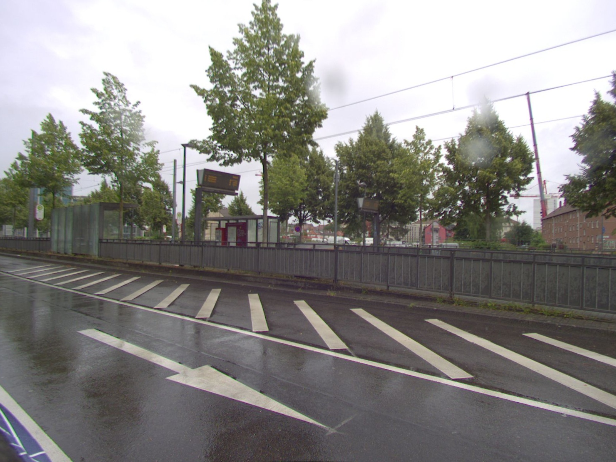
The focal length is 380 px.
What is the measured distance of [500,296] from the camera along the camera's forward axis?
6.98 m

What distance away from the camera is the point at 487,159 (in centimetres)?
2972

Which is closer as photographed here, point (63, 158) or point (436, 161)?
point (436, 161)

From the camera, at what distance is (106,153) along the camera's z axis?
16.6m

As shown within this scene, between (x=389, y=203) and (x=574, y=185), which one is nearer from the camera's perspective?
(x=574, y=185)

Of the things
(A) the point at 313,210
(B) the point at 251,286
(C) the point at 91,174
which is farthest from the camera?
(A) the point at 313,210

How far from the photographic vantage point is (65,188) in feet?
79.2

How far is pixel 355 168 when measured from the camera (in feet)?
113

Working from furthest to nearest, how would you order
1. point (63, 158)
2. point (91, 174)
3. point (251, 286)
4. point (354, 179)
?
point (354, 179) → point (63, 158) → point (91, 174) → point (251, 286)

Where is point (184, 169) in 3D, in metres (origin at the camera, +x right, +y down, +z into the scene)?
(-4.58, -2.22, 14.23)

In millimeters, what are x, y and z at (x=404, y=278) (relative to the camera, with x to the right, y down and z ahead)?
(2057, 996, 8187)

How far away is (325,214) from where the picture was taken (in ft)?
129

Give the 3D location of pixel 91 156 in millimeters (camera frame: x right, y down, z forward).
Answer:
(-9696, -3250, 17231)

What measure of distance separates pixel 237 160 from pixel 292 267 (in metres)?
4.35

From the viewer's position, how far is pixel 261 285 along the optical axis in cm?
1064

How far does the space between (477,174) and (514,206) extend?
4146mm

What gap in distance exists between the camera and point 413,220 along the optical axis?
1340 inches

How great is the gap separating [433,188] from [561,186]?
39.9 ft

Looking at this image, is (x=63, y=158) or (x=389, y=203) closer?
(x=63, y=158)

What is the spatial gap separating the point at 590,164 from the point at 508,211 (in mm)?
6031

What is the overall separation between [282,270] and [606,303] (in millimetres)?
7125

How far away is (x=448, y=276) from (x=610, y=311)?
254 centimetres

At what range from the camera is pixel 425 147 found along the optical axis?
20.9 meters
